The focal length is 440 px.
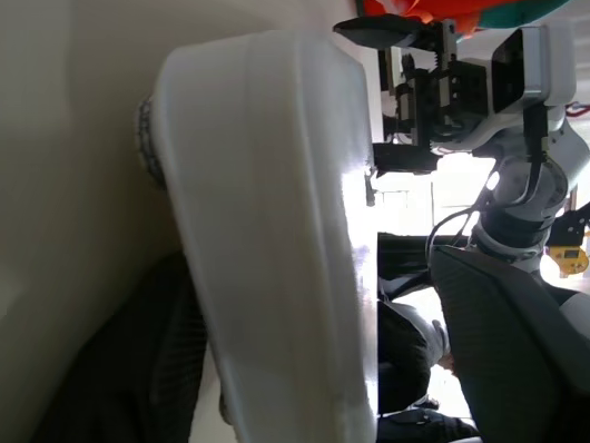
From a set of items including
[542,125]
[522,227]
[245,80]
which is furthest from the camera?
[522,227]

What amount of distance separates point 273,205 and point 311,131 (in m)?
0.012

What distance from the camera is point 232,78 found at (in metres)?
0.064

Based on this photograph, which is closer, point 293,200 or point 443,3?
point 293,200

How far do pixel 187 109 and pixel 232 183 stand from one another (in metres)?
0.012

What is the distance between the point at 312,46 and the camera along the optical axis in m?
0.065

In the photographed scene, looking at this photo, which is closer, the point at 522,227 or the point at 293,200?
the point at 293,200

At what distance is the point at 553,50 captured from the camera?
250mm

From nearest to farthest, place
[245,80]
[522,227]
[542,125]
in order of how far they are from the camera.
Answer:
1. [245,80]
2. [542,125]
3. [522,227]

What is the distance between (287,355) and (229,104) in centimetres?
4.3

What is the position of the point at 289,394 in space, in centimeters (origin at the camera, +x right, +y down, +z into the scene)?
(-0.1, 3.2, 8.0)

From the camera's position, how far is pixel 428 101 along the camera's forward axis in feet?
0.999

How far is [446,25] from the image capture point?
11.65 inches

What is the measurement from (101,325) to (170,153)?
31mm

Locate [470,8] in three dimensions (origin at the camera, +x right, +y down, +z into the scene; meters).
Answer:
(0.191, -0.233, 0.477)

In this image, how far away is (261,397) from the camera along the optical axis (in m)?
0.081

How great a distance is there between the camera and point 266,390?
0.262 ft

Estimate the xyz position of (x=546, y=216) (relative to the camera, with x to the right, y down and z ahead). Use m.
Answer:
(0.209, -0.004, 0.364)

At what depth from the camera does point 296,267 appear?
68 millimetres

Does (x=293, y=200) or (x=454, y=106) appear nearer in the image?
(x=293, y=200)

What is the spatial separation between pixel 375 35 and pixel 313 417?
0.269 m

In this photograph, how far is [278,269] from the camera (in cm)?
6.9

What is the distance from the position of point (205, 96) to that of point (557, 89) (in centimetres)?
25.6
